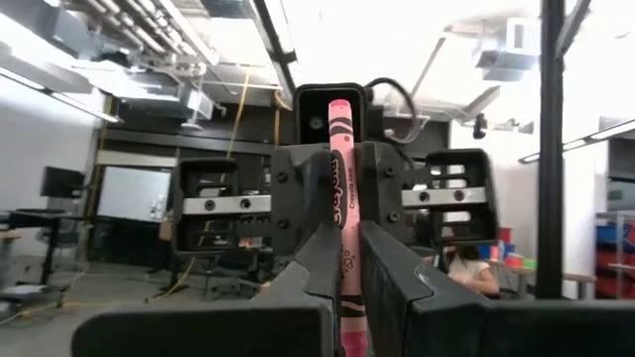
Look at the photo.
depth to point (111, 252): 429.1 centimetres
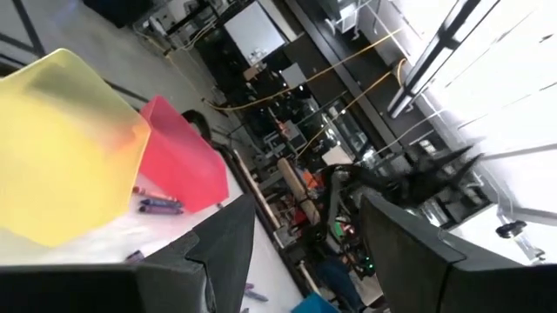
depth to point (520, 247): 359.1 centimetres
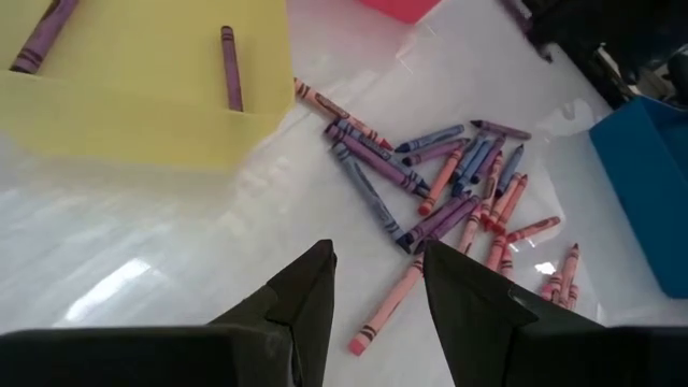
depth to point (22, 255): 14.2 centimetres
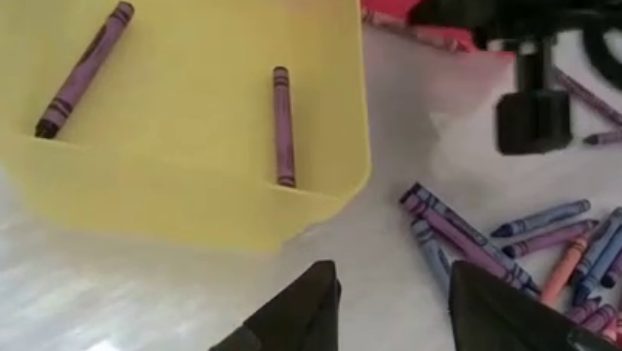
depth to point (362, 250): 24.6 centimetres
